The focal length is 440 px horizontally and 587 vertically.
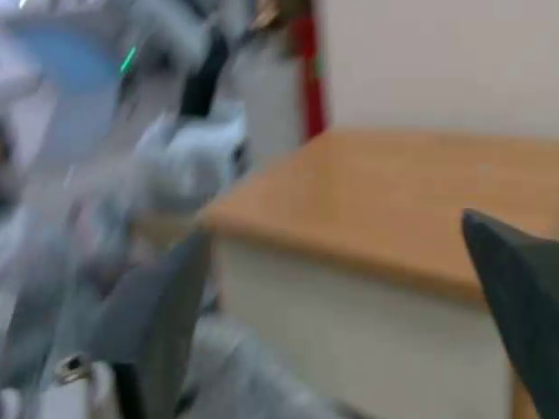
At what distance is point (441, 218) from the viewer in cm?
45.6

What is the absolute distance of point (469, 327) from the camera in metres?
0.38

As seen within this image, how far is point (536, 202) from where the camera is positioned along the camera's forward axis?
0.44 m

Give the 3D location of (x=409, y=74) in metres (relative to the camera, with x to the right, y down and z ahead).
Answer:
(0.215, -0.166, 0.709)

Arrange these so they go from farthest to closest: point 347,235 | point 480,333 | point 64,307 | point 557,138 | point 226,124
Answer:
1. point 226,124
2. point 64,307
3. point 557,138
4. point 347,235
5. point 480,333

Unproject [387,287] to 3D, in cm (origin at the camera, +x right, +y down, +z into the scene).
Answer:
(10.8, 5.8, 43.2)

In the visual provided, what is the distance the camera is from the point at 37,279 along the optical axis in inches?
30.76

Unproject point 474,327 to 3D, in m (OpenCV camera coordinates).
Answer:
(0.173, 0.078, 0.379)

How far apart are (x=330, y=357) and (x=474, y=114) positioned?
367 mm

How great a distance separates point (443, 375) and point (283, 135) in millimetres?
843

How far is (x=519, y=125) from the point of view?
2.042 ft

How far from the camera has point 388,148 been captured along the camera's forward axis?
0.67 m

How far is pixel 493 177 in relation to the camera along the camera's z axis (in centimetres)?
51.1

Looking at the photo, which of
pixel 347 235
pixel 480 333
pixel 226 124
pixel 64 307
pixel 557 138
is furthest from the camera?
pixel 226 124

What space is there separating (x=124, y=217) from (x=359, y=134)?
0.79 m

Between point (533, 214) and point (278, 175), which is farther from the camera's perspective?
point (278, 175)

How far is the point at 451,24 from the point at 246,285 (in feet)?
1.36

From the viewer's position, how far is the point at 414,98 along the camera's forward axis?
716mm

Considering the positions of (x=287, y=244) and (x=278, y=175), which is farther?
(x=278, y=175)

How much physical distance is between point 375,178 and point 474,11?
24.3 cm

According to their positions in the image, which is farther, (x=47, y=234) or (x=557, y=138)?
(x=47, y=234)

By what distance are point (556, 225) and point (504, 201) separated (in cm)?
5.5

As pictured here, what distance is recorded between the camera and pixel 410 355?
0.44 metres
